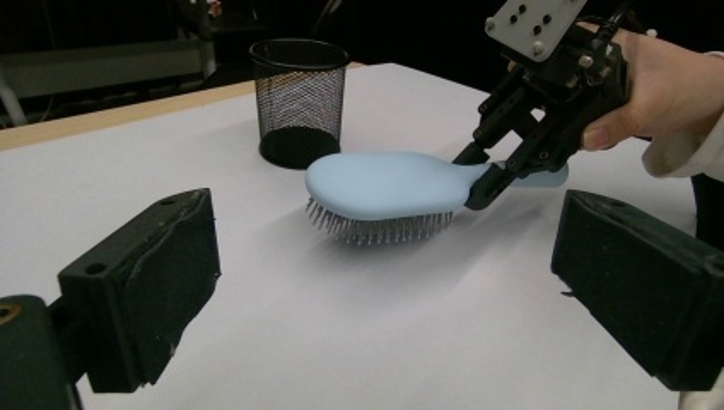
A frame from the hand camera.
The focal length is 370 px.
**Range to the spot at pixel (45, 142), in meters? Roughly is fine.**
Approximately 0.35 m.

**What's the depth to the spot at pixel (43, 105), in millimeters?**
Close to 1574 mm.

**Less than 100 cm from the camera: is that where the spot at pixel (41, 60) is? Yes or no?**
No.

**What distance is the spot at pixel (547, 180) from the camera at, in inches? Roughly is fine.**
About 12 in from the camera.

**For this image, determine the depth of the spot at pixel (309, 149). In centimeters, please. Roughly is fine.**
I'd estimate 35 cm.

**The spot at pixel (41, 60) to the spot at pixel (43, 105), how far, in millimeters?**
My estimate is 371 mm.

